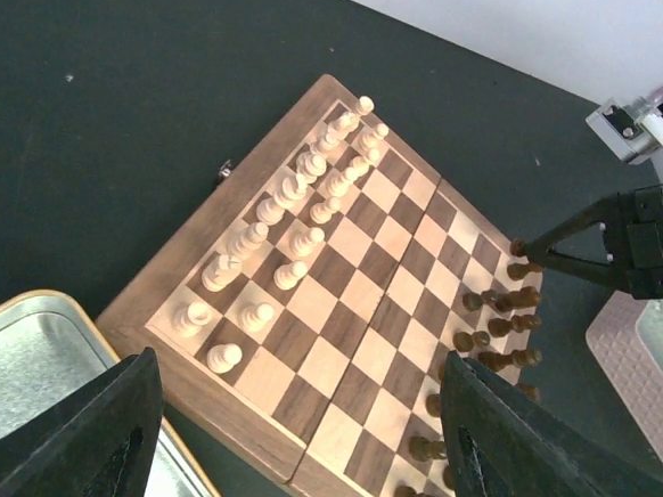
[request] Tell me the gap between the fingertips and the board at (406, 246).
[reply] Approx. 283 mm
[request] how far sideways is the metal tray at (18, 359) from the tool tip
[reply] 154 mm to the left
[request] How deep is the metal tray at (18, 359) relative to the fingertips, in the gripper's pointing direction?
[reply] Approx. 110 mm
